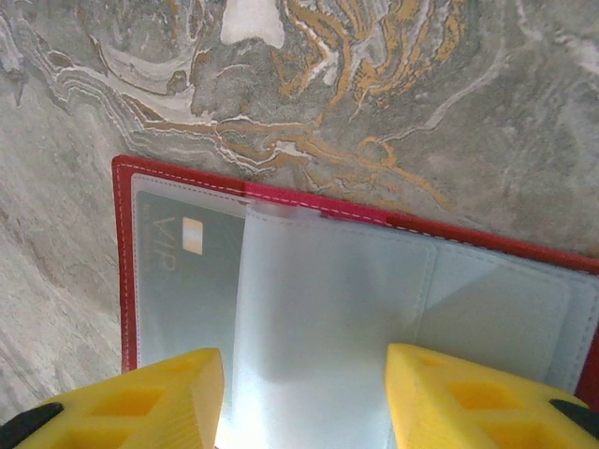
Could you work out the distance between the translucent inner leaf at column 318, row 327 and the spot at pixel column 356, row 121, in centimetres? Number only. 5.4
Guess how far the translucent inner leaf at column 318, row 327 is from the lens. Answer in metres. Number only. 0.098
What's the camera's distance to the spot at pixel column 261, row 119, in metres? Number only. 0.103
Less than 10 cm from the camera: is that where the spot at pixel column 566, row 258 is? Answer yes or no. Yes
